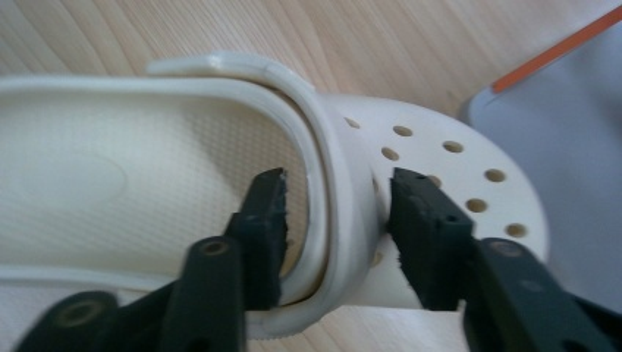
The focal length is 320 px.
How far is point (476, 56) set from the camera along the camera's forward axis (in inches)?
8.84

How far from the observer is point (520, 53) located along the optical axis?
0.763ft

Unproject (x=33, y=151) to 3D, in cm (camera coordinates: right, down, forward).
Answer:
(-12.2, -1.0, 13.9)

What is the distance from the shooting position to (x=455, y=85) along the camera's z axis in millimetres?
217

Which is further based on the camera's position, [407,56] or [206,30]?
[407,56]

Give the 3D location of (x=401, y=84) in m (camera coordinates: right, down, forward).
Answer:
(0.060, -0.060, 0.209)

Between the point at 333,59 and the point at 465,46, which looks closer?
the point at 333,59

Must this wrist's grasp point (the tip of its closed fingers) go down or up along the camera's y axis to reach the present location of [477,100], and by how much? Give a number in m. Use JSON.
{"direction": "up", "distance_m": 0.056}

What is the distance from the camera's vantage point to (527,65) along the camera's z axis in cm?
21.3

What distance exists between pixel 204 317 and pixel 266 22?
0.189m

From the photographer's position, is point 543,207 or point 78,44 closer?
point 78,44

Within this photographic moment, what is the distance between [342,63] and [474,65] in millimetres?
97

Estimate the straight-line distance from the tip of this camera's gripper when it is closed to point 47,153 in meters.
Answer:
0.130

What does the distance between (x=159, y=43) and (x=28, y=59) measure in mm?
66

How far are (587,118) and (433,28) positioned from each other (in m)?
0.128

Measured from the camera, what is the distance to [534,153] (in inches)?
8.38

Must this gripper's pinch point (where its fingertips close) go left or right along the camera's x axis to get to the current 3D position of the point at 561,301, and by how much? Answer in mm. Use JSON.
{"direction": "right", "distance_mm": 34}

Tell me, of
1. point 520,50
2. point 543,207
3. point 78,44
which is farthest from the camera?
point 520,50

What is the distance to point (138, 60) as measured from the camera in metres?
0.180

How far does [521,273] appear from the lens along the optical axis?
6.0 centimetres

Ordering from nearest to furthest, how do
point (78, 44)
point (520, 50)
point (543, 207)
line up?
point (78, 44)
point (543, 207)
point (520, 50)

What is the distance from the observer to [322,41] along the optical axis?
0.667 feet

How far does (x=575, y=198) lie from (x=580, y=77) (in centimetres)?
9.1

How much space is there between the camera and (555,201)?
0.689 feet

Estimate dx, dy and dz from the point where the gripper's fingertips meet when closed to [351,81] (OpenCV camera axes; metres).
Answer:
(0.017, -0.066, 0.090)

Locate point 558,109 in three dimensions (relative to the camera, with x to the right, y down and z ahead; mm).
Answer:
(174, -47, 223)

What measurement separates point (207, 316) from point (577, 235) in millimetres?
249
